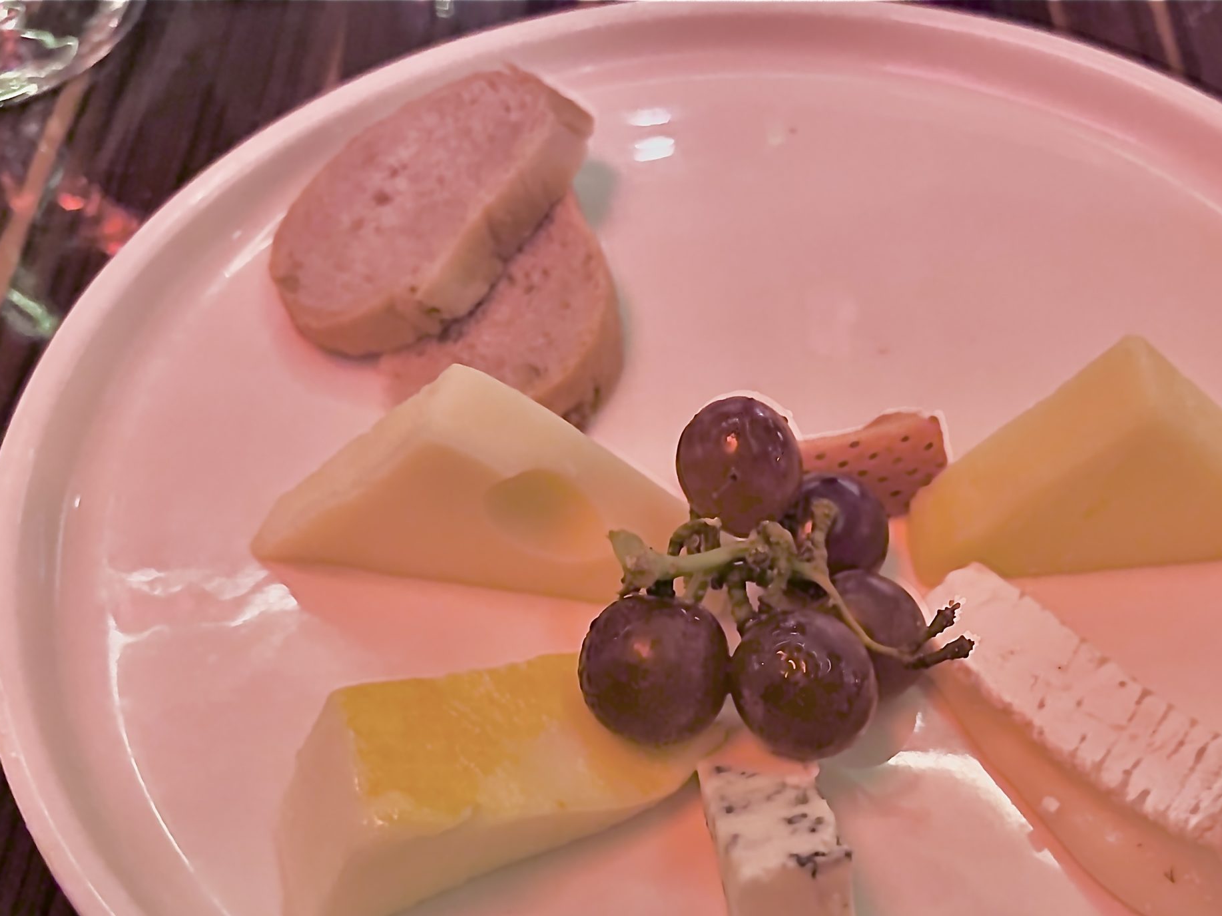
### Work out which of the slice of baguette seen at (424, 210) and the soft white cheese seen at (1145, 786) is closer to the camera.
I'd say the soft white cheese.

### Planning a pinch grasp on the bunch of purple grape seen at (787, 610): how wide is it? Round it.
0.05 m, roughly.

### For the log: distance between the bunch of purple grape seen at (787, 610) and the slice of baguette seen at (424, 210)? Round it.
Looks like 0.13 m.

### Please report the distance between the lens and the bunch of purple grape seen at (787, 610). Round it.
It's roughly 0.24 m from the lens.

